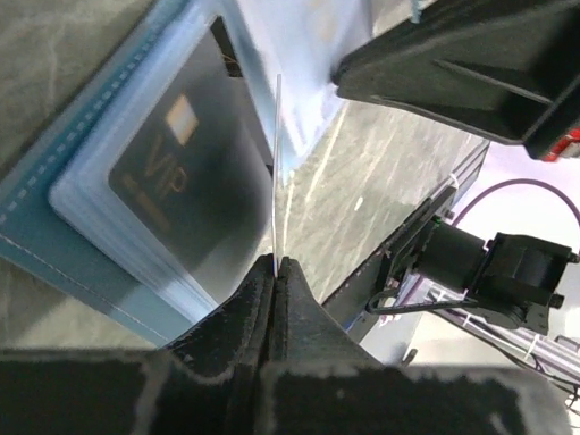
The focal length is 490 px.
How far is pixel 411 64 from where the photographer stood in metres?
0.175

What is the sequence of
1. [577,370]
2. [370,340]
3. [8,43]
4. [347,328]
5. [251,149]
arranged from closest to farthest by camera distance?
[8,43]
[251,149]
[347,328]
[370,340]
[577,370]

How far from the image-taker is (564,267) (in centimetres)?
44.0

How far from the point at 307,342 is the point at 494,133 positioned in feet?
0.488

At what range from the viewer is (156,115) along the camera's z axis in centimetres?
11.4

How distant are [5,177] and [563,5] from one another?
16.5 cm

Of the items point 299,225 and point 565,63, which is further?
point 299,225

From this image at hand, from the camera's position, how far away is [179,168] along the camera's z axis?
0.127 meters

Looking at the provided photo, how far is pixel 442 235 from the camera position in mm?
503

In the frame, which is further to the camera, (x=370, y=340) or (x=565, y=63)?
(x=370, y=340)

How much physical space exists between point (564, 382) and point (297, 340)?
85.2cm

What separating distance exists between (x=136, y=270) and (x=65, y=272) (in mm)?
17

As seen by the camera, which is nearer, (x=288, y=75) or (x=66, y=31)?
(x=66, y=31)

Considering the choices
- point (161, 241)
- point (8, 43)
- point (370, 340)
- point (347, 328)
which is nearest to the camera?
point (8, 43)

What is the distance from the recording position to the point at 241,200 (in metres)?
0.162

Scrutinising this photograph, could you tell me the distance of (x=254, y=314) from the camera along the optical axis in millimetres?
97

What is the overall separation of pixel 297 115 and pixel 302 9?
38 millimetres

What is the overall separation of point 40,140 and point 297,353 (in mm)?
74

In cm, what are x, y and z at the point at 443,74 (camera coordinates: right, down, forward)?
(5.8, -5.4, 18.1)

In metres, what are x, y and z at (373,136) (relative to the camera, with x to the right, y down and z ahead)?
(0.050, -0.048, 0.291)

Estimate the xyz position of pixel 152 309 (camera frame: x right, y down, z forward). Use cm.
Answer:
(-4.1, 2.7, 14.6)

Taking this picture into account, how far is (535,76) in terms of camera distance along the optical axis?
0.184m

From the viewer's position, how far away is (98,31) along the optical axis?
0.358ft
